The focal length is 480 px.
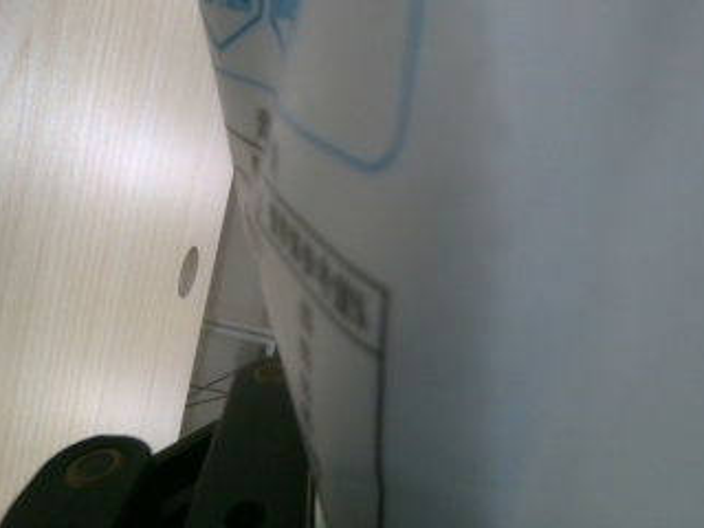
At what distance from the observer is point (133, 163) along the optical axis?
0.287 metres

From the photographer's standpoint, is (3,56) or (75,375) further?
(75,375)

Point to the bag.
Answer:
(575, 240)

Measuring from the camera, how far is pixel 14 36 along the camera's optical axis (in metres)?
0.172

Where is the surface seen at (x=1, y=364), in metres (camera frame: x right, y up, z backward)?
(-0.153, -0.044, -0.209)

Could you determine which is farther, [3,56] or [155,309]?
[155,309]

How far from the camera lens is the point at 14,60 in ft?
0.573

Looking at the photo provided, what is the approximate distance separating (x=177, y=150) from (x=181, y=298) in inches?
6.07

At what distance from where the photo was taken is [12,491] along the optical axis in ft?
0.790

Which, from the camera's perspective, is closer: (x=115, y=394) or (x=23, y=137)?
(x=23, y=137)

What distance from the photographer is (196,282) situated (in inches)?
19.14

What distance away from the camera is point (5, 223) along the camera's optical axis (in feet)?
0.623

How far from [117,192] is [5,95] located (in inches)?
4.15

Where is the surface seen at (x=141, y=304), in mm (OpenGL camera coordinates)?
(-155, -30, -353)

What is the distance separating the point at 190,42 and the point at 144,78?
0.070 metres

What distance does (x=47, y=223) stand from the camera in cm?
21.7

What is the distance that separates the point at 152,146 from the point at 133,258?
0.075 m

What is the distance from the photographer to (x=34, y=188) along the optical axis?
203mm
